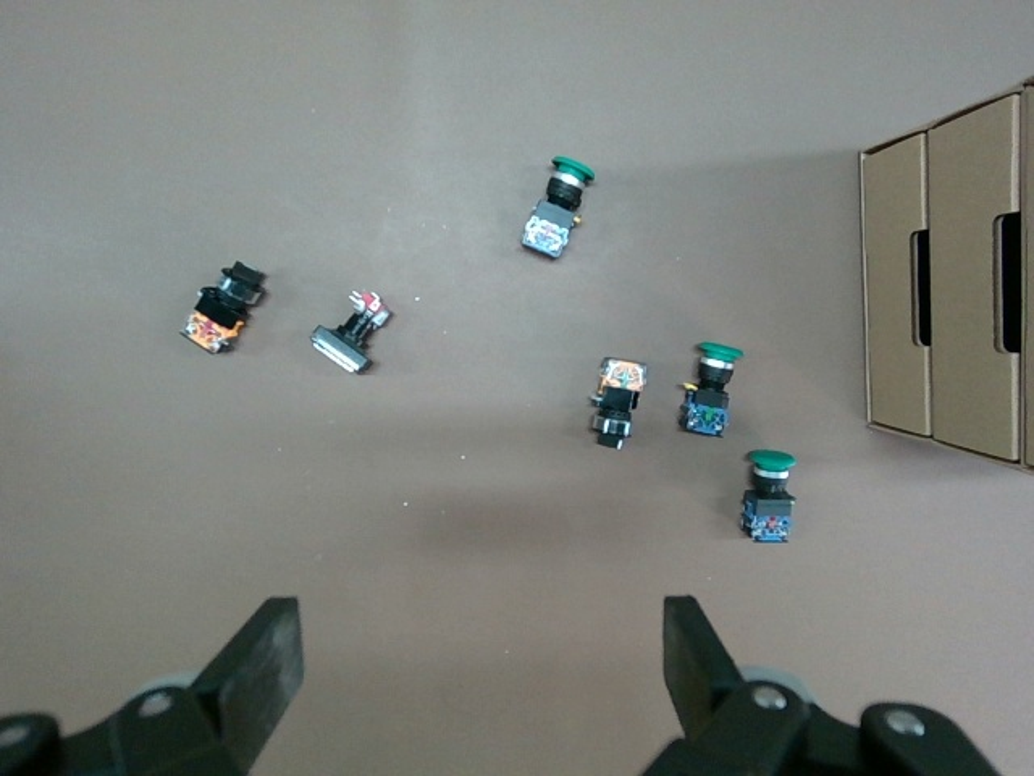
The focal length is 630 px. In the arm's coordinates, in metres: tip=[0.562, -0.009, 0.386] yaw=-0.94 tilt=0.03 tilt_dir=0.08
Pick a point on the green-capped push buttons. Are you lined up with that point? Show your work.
Green-capped push buttons: at (711, 388)
Spot straight below the gripper: (497, 419)
Error right in the image ≈ 0.187 m
Error up in the image ≈ 0.026 m
Image right, in the arm's axes = (cos(yaw), sin(yaw)) = (cos(-0.94), sin(-0.94)) = (0.590, -0.808)
Image up, in the arm's axes = (-sin(yaw), cos(yaw)) = (0.808, 0.590)
Move = error right × image right + error up × image up = 0.187 × (0.590, -0.808) + 0.026 × (0.808, 0.590) = (0.131, -0.136) m
Goal = tip + move = (0.562, -0.009) + (0.131, -0.136) = (0.693, -0.145) m
Distance to move = √(0.131² + (-0.136)²) = 0.189 m
Lined up (within 0.02 m)? 0.189 ≥ 0.02, so no
